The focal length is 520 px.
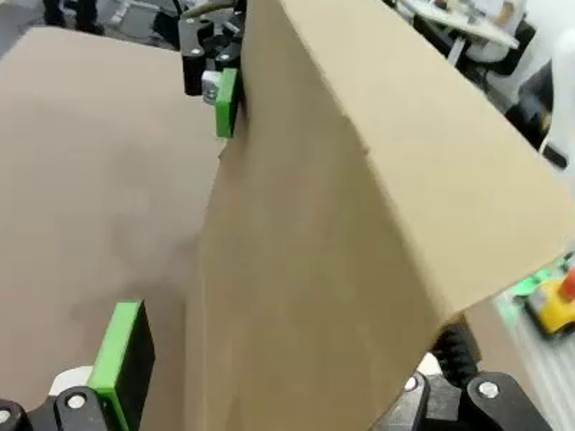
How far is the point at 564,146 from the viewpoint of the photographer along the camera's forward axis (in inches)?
27.96

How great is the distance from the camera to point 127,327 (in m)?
0.136

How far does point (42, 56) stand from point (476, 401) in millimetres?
686

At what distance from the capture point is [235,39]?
1.007 ft

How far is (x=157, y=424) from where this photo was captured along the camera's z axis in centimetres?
30.7

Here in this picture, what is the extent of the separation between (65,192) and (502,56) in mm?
2814

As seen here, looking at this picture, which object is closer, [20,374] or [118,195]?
[20,374]

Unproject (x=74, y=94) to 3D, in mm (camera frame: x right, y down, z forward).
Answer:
(-254, -143, 576)

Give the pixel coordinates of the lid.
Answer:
[356, 237]

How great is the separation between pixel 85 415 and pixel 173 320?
27.8cm

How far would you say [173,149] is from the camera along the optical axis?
1.812 ft

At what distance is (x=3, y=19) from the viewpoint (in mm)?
2554

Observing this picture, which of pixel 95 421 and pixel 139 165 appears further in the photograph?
pixel 139 165

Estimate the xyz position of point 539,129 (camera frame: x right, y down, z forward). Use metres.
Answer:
(1.266, -0.406, 2.380)

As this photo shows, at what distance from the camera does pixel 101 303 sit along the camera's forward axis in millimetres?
365

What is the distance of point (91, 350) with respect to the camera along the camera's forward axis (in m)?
0.332

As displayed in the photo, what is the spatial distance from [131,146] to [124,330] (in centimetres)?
42.9

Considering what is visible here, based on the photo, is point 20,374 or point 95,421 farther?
point 20,374
